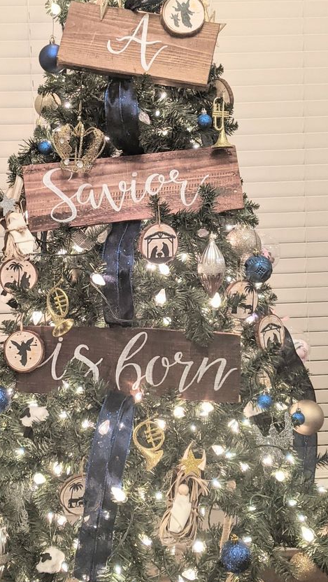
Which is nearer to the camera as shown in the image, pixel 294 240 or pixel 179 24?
pixel 179 24

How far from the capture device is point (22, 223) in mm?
1634

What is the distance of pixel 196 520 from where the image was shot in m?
1.53

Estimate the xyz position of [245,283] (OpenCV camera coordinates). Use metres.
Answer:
(0.21, -0.02, 1.62)

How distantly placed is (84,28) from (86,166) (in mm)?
324

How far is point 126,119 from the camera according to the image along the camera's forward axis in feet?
4.88

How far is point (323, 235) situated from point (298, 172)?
27cm

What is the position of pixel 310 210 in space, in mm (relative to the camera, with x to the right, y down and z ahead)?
(578, -321, 2480)

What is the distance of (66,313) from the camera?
1.54m

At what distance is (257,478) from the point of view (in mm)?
1626

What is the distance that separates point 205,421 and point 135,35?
969 millimetres

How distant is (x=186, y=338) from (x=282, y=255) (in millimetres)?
1088

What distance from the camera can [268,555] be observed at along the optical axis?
1.60 meters

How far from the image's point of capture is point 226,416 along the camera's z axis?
1614 mm

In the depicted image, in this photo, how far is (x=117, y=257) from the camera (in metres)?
1.52

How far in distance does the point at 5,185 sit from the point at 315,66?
1.27 metres

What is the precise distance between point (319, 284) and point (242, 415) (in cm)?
104

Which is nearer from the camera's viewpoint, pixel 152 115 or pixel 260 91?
pixel 152 115

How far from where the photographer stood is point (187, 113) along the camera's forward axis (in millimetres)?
1525

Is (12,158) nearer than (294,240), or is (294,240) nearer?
(12,158)

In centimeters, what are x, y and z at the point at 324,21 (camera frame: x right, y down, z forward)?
(61, -102, 235)
